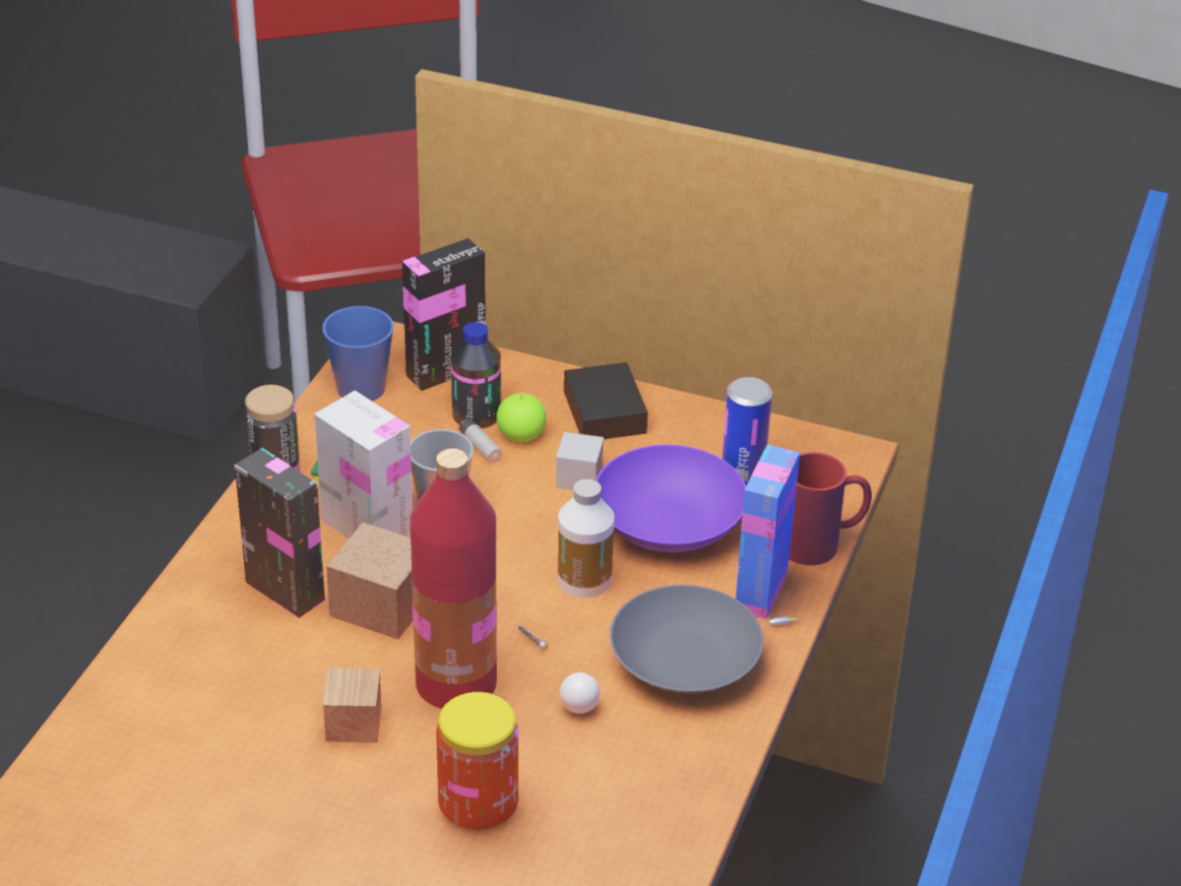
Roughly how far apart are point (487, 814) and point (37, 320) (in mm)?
2049

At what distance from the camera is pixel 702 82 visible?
511.1 cm

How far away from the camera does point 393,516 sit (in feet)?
8.528

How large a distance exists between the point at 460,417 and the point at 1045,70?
2.801 metres

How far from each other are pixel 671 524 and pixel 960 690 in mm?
1119

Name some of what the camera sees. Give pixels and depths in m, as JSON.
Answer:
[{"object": "bowl", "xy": [671, 496], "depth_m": 2.699}, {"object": "box", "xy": [767, 530], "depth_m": 2.463}]

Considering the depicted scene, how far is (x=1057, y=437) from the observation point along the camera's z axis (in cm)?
413.4

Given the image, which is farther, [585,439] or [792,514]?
[585,439]

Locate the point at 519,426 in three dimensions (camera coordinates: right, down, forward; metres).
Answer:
(-0.086, -0.020, 2.745)

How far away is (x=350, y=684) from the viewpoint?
7.780 ft

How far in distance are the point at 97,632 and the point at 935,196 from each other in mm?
1618

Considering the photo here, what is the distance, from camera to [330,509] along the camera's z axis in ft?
8.630

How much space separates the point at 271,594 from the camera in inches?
100.09

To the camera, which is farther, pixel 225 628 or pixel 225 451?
pixel 225 451

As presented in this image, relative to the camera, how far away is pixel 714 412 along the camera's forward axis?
9.302 feet

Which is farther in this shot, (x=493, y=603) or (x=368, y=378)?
(x=368, y=378)

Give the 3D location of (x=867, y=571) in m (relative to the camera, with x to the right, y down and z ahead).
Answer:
(0.392, 0.182, 3.215)

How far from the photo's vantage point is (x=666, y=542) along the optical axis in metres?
2.571
